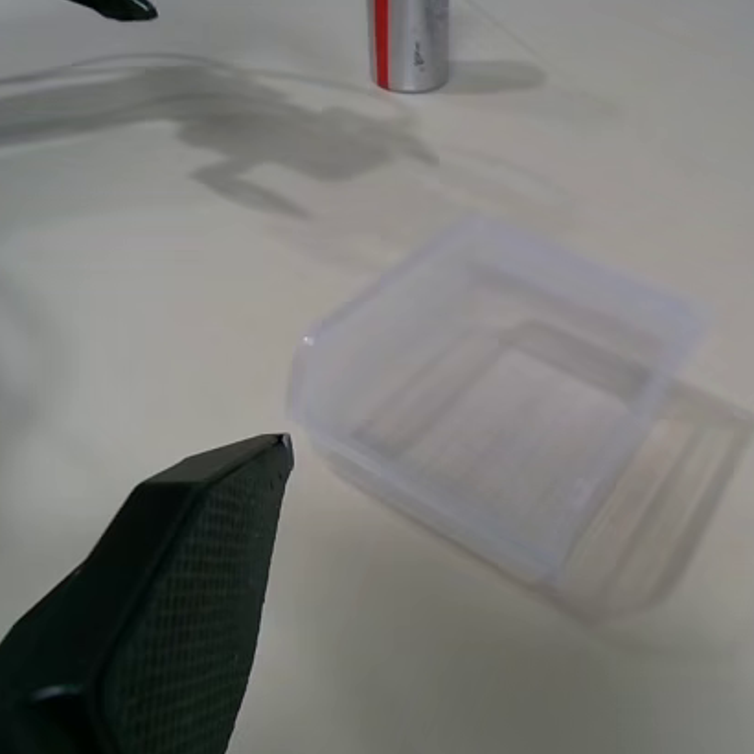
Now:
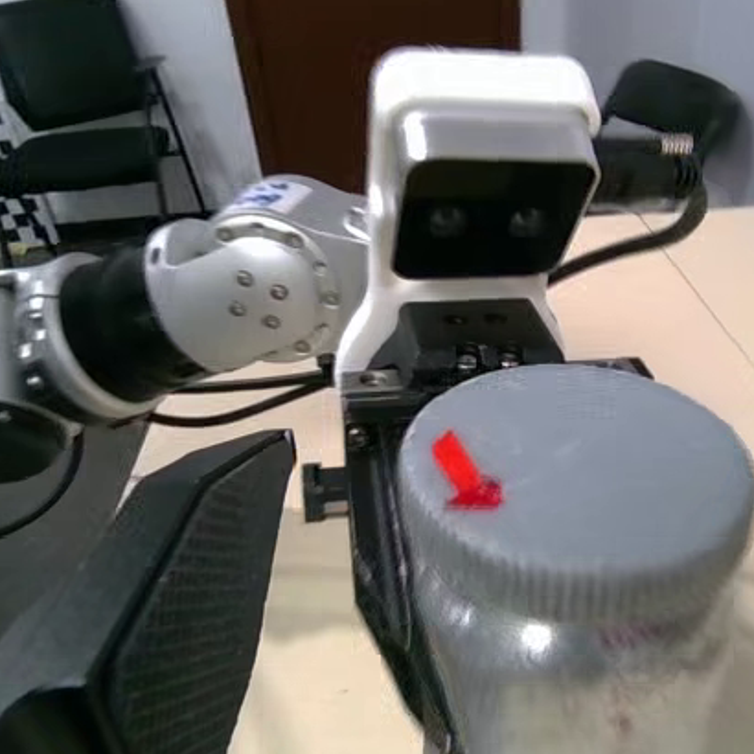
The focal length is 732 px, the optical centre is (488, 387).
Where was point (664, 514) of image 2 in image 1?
out of view
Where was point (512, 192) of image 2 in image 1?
out of view
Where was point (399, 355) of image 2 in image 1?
out of view
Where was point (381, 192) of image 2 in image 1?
out of view
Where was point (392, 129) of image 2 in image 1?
out of view
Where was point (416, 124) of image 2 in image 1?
out of view
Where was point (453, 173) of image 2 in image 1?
out of view
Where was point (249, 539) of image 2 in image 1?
on the gripper
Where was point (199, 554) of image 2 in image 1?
on the gripper
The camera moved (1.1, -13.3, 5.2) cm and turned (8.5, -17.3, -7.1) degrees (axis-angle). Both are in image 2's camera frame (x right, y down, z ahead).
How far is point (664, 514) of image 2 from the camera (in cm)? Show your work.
Match in image 1: out of view, so can't triangulate
Depth by eye ≈ 8.4 cm
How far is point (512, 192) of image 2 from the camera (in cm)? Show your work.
Match in image 1: out of view, so can't triangulate
Depth by eye ≈ 14.6 cm
